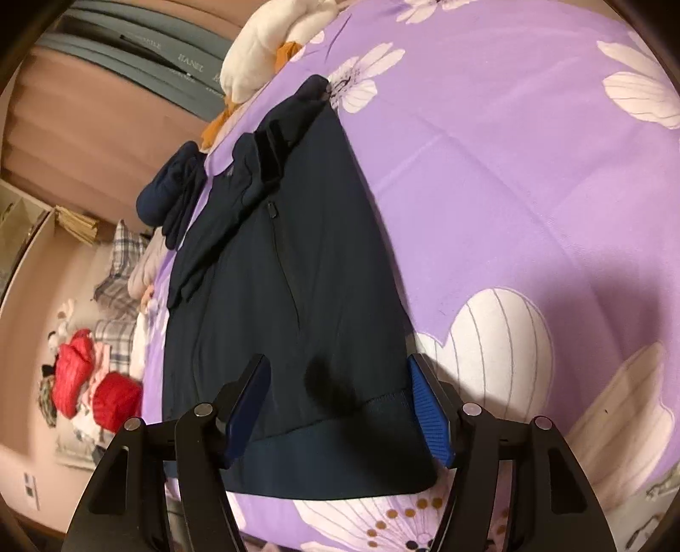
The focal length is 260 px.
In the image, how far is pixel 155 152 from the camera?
1.118 meters

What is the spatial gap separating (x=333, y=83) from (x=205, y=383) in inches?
18.77

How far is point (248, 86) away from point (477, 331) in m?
0.909

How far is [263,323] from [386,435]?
12.9 cm

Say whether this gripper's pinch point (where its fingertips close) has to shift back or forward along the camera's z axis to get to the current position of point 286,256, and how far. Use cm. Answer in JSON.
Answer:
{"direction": "forward", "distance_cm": 7.6}

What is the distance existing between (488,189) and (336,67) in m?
0.473

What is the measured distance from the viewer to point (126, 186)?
118.9 cm

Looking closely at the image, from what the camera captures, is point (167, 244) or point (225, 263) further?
point (167, 244)

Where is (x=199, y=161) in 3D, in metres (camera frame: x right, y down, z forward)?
(-0.460, -0.428, 0.705)

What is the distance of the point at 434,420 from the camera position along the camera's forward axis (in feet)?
0.245

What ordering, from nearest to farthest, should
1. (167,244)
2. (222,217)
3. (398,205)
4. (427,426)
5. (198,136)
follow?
1. (427,426)
2. (398,205)
3. (222,217)
4. (167,244)
5. (198,136)

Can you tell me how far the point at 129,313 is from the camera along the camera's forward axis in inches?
40.24

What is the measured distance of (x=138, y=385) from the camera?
26.23 inches

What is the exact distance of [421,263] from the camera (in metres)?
0.127

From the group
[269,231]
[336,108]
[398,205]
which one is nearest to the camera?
[398,205]

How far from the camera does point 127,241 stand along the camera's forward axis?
1165 mm

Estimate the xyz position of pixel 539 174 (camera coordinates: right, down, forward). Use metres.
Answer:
(0.098, -0.057, 0.091)

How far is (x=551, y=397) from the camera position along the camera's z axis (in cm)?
6.6

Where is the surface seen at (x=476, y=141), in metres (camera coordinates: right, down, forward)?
(0.083, -0.090, 0.123)

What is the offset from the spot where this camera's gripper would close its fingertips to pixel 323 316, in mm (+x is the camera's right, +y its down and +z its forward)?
(-10, -21, 25)

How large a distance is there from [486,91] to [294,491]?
0.973 feet

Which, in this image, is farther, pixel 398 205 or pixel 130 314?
pixel 130 314

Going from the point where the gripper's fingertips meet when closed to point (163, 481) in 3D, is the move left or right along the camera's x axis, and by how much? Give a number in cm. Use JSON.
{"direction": "left", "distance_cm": 5.8}

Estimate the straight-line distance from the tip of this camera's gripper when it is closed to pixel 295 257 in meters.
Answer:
0.097

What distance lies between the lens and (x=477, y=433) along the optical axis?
2.38 inches

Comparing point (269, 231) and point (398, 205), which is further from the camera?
point (269, 231)

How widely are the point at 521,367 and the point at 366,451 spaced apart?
0.077 metres
